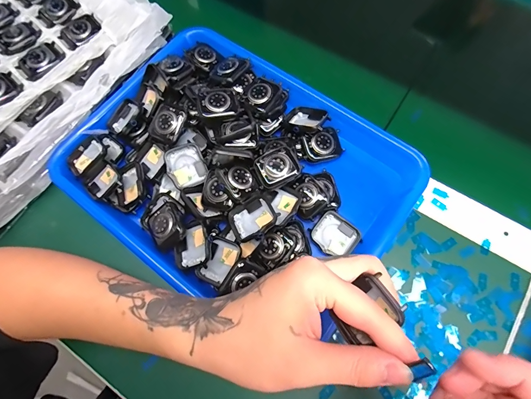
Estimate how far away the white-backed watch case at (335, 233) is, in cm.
30.3
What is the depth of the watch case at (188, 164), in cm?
31.5
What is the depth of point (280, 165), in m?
0.30
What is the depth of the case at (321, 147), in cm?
32.8
